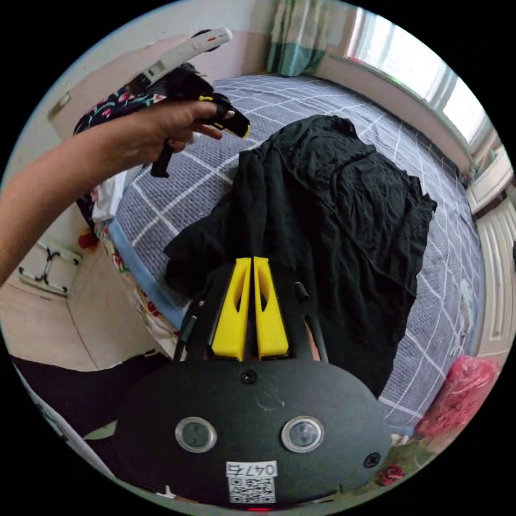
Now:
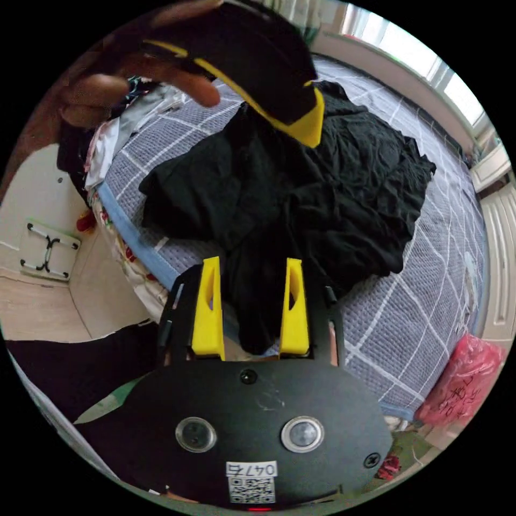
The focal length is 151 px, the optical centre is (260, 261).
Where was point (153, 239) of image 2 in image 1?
[181, 301]
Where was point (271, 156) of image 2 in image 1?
[296, 219]
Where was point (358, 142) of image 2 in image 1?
[371, 195]
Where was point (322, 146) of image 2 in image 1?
[342, 207]
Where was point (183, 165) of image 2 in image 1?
[211, 228]
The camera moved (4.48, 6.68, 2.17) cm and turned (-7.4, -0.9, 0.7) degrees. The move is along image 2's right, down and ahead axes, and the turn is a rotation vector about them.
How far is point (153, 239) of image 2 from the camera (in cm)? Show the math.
Match in image 1: (181, 301)
Lens distortion: too large to triangulate
Estimated depth ≈ 19.8 cm
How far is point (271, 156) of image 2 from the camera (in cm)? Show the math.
Match in image 1: (296, 219)
Lens distortion: too large to triangulate
Estimated depth ≈ 20.7 cm
